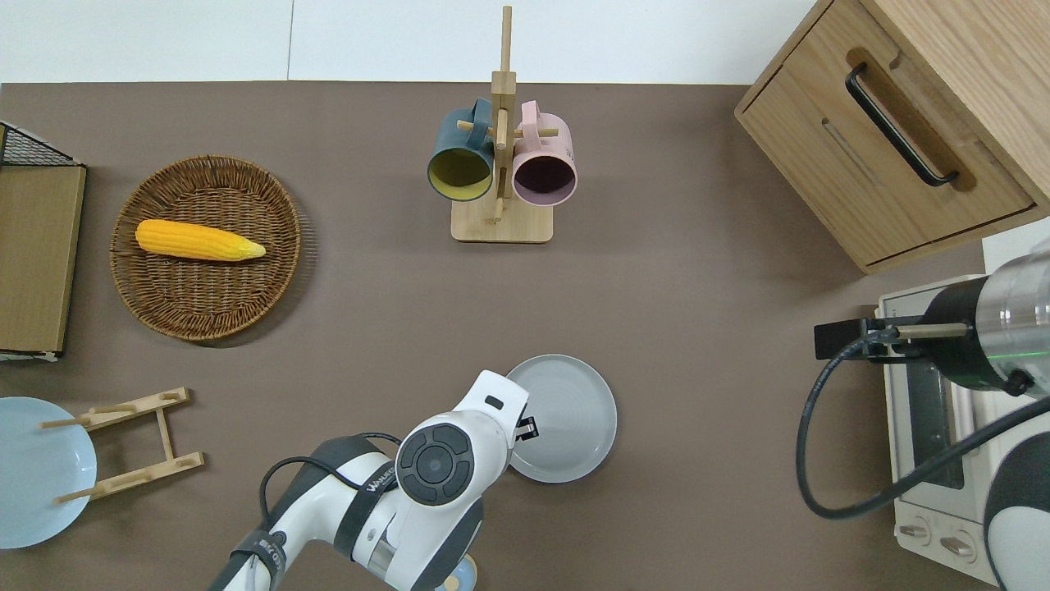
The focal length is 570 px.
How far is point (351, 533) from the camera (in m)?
0.529
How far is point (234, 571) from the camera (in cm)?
45.4
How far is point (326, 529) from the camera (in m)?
0.536
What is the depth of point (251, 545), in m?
0.476
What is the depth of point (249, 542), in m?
0.478
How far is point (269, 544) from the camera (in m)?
0.480
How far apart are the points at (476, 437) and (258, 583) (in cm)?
20.8
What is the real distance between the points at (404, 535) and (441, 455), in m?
0.083
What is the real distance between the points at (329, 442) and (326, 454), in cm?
2.2
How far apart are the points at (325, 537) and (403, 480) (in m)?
0.121
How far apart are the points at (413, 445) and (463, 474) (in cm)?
5.2
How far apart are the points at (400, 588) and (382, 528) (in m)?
0.059
